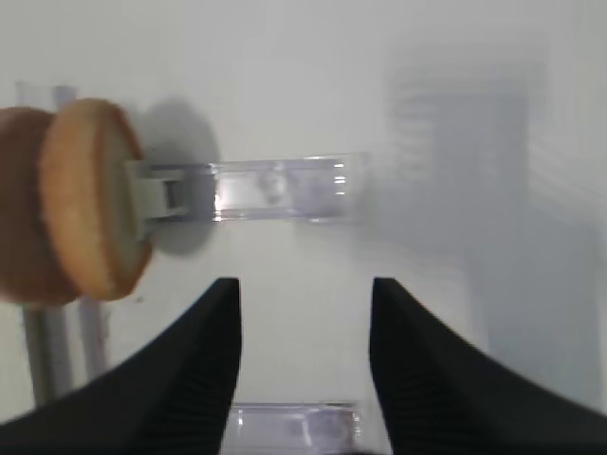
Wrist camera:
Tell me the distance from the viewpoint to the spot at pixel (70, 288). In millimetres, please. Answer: 207 mm
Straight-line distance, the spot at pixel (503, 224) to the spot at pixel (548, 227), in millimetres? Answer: 24 mm
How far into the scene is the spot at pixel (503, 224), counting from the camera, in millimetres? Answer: 254 mm
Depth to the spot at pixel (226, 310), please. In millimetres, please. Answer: 101 mm
